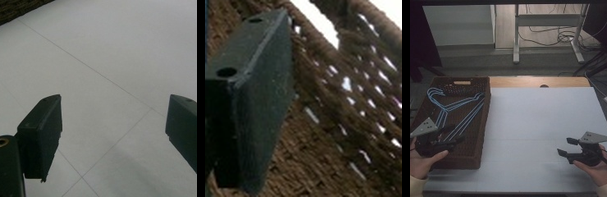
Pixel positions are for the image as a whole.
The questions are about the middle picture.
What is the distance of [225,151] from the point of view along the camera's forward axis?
87 mm

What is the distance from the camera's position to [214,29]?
0.331 meters

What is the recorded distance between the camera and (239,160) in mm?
87

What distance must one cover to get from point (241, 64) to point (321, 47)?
0.536 feet

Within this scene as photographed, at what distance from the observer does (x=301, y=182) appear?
0.829ft

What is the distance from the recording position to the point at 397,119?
0.659 feet

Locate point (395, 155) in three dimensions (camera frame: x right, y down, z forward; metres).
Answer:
(0.052, 0.032, 0.212)

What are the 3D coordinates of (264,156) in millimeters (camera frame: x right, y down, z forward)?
(-8, 13, 94)

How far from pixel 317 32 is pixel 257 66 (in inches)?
6.63

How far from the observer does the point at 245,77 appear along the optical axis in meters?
0.082

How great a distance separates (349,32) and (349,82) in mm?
33

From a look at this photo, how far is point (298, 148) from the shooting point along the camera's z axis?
0.268 metres

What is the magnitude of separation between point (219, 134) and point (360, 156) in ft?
0.602

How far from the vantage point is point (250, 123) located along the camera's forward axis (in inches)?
3.35

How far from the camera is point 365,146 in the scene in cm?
23.9

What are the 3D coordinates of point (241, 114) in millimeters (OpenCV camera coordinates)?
(-12, 3, 83)
